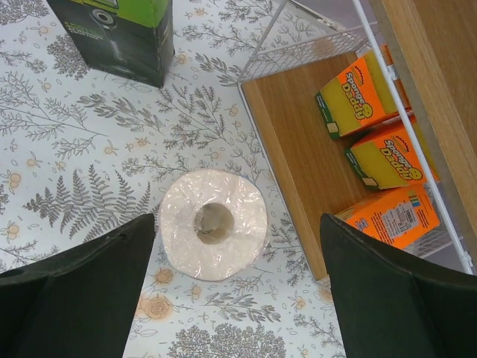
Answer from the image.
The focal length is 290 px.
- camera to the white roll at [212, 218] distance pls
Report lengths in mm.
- 289 millimetres
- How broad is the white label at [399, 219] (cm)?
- 3.3 centimetres
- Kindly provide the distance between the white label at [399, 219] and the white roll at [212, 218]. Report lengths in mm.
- 254 millimetres
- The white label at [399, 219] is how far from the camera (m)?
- 0.380 metres
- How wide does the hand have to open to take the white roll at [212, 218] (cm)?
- 10.3 centimetres
